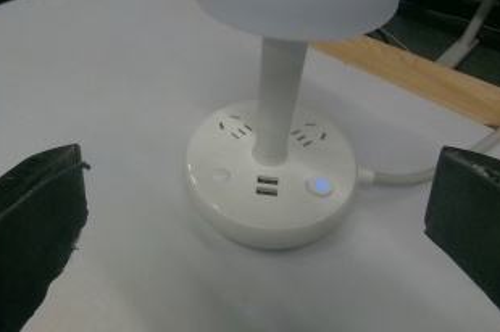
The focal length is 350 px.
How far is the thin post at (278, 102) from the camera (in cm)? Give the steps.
Physical size: about 2.1 cm
Edge pixels: (258, 100), (295, 104)
Size in the image = sqrt((295 - 258)^2 + (104 - 100)^2) = 37 px
Depth = focal length * physical size / size in the image = 350 * 2.1 / 37 = 19.9 cm
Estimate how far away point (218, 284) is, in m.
0.207
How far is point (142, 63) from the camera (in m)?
0.357
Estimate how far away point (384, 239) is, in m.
0.226
